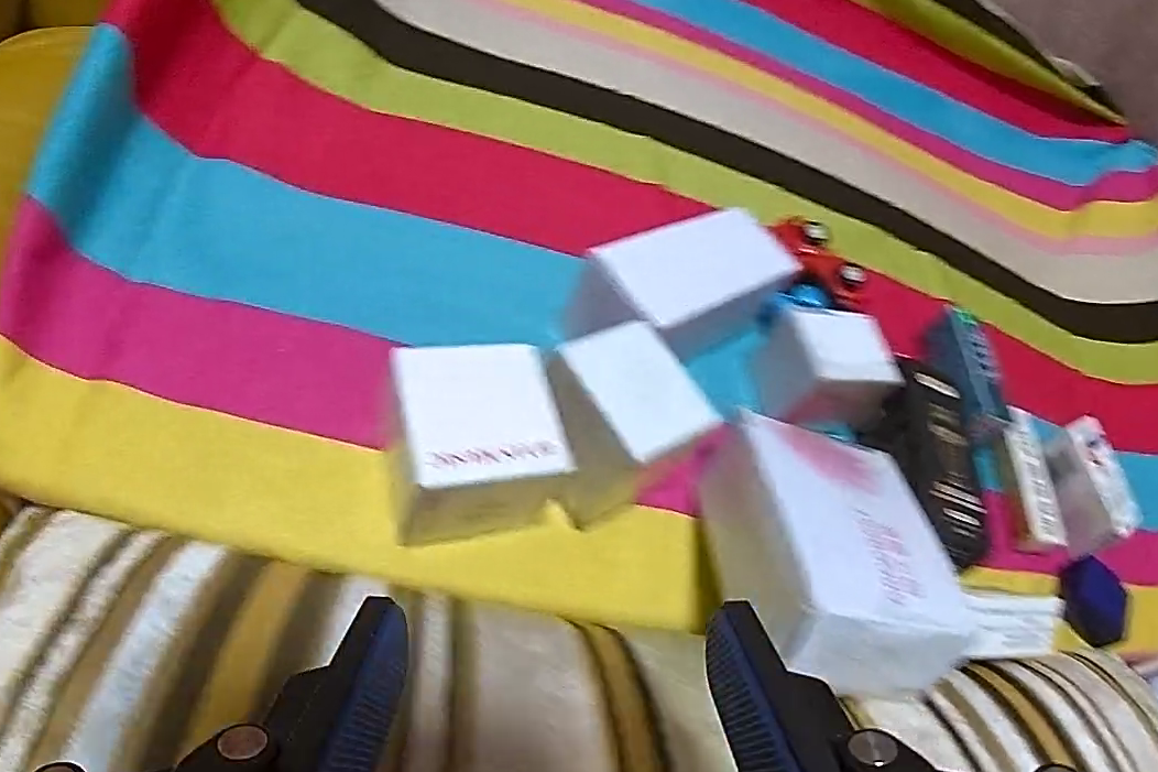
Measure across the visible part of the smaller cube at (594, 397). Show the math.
Physical span ≈ 4.2 cm
Edge pixels: (557, 348), (650, 471)
Apparent span = √((650 − 557)² + (471 − 348)²) = 154 px
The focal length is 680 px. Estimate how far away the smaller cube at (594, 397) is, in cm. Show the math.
Distance = focal length × physical span / apparent span = 680 × 4.2 / 154 = 18.5 cm
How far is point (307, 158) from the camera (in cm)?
25.1
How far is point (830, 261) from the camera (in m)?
0.272
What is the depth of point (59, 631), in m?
0.118
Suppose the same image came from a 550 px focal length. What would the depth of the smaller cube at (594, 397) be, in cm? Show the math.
Distance = focal length × physical span / apparent span = 550 × 4.2 / 154 = 15.0 cm
